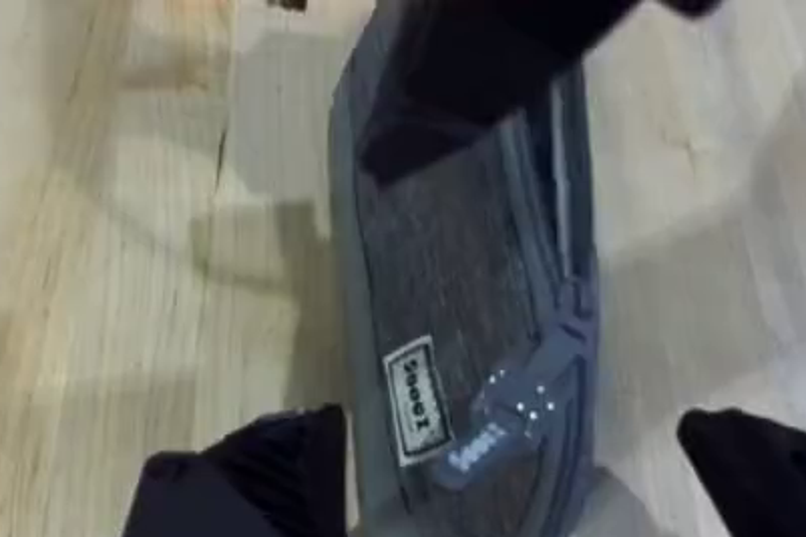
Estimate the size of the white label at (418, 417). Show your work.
True size ≈ 3.5 cm
Opposite edges: (403, 347), (427, 457)
Size in pixels = √((427 - 403)² + (457 - 347)²) = 113 px
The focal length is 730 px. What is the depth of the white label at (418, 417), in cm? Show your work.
Depth = focal length · true size / size in pixels = 730 · 3.5 / 113 = 22.6 cm
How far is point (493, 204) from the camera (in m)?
0.20
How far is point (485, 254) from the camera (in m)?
0.20
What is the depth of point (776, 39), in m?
0.37
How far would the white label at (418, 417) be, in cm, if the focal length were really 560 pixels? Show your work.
Depth = focal length · true size / size in pixels = 560 · 3.5 / 113 = 17.3 cm
